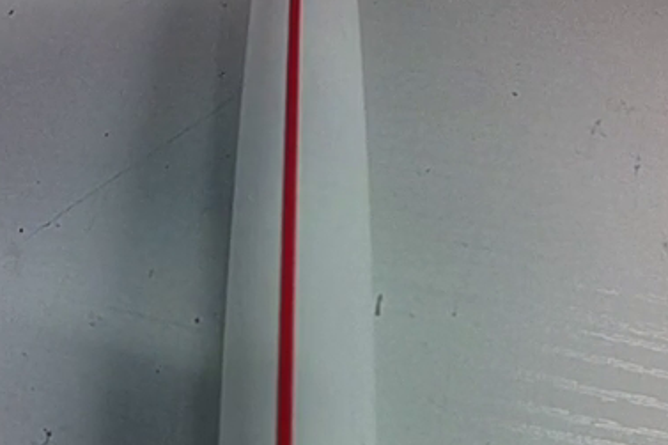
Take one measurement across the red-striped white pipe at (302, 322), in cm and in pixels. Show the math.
True size ≈ 2.7 cm
Edges: (225, 322), (371, 322)
Apparent size = 371 − 225 = 146 px
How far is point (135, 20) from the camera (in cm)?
15.6
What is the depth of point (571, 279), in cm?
11.0
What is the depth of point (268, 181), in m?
0.12
